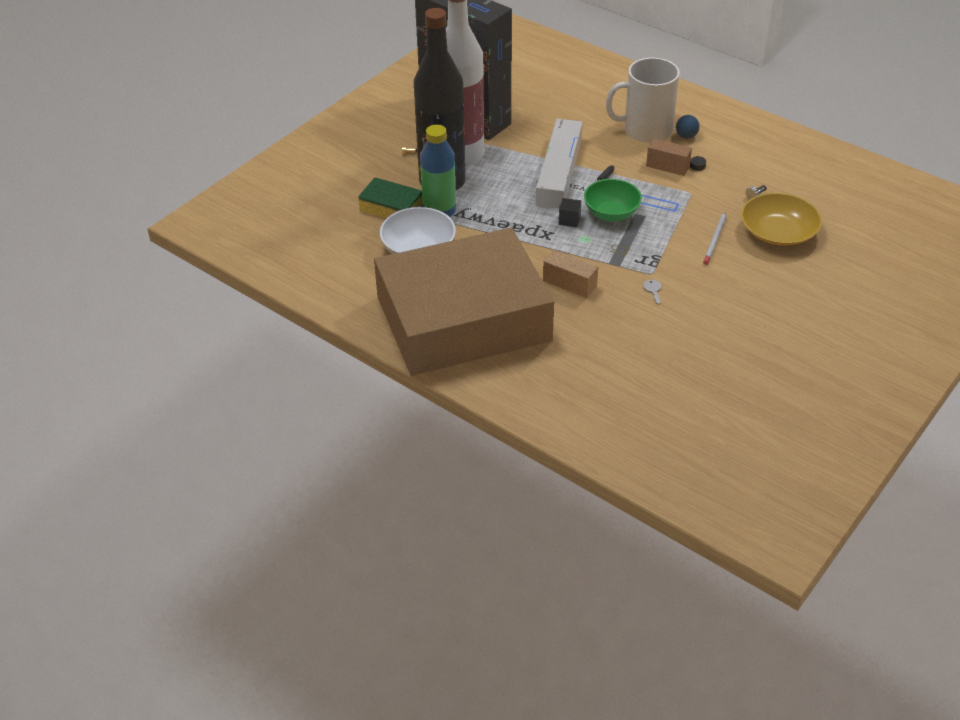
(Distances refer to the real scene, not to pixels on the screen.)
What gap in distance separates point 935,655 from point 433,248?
1.366 metres

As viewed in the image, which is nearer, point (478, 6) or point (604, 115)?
point (478, 6)

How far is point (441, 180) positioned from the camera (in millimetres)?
1942

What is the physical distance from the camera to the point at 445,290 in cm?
176.6

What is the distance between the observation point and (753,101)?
3.820m

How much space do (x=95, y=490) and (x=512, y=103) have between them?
1295 millimetres

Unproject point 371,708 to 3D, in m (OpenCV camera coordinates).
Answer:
(-0.206, 0.661, 2.407)

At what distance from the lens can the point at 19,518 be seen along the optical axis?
8.981 feet

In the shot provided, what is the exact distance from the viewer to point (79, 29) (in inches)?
163.80

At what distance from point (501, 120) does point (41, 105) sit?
221.6cm

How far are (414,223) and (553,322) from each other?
12.75 inches

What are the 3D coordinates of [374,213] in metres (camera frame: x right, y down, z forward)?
(-0.166, -0.231, 2.001)

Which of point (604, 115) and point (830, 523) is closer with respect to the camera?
point (830, 523)

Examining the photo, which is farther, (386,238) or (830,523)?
(386,238)

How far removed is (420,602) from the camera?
8.443 feet

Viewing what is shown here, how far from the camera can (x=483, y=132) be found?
6.832 feet

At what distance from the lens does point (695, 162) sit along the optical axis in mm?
2076
